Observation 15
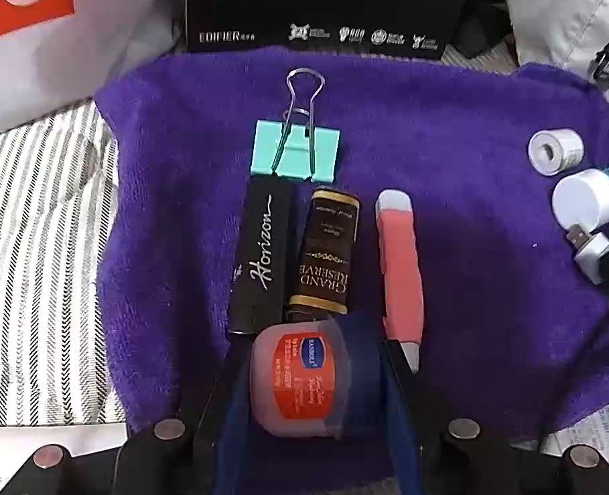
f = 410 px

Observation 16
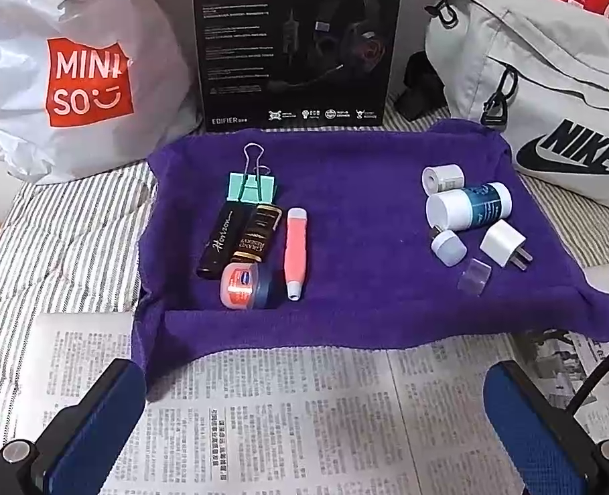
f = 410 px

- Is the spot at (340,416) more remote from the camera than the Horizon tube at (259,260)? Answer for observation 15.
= nope
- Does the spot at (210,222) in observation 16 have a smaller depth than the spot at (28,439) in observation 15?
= nope
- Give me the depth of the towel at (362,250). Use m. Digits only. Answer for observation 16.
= 0.333
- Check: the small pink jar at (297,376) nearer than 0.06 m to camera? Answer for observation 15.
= nope
